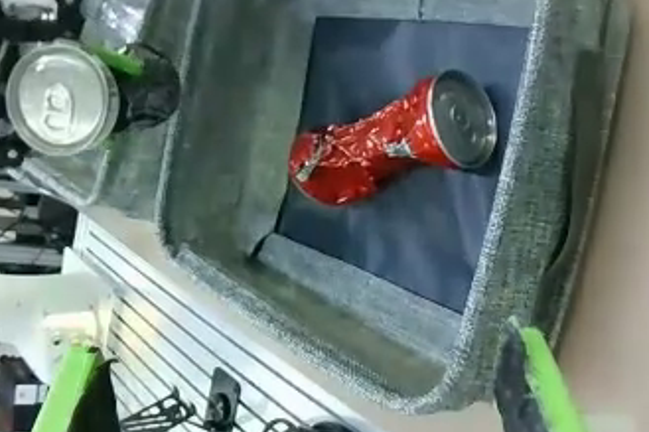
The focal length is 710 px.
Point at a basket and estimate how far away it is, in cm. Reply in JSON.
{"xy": [519, 227], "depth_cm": 29.2}
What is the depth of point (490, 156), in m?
0.37
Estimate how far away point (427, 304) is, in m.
0.40
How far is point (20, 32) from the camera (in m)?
0.35
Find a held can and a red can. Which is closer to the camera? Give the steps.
Held can: at (60, 97), depth ≈ 33.7 cm
Red can: at (393, 141), depth ≈ 37.7 cm
Compare the depths: 33.7 < 37.7
Closer: held can
